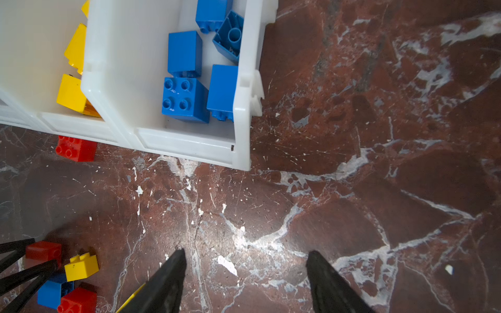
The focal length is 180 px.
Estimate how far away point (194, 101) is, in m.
0.155
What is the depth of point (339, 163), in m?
0.171
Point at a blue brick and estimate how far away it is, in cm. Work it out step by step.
Location: (185, 42)
Edges: (168, 53), (201, 54)
Size in pixels = sqrt((201 - 168)**2 + (54 - 53)**2) = 33 px
True size ~ 3.5 cm
Distance = focal length * true size / size in pixels = 180 * 3.5 / 33 = 19.1 cm
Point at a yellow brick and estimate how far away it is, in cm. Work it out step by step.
Location: (82, 266)
Edges: (78, 255), (83, 278)
Size in pixels = sqrt((83 - 78)**2 + (278 - 255)**2) = 24 px
True size ~ 2.8 cm
Distance = focal length * true size / size in pixels = 180 * 2.8 / 24 = 21.0 cm
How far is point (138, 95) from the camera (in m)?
0.160
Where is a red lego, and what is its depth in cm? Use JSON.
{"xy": [75, 149], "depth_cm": 21.2}
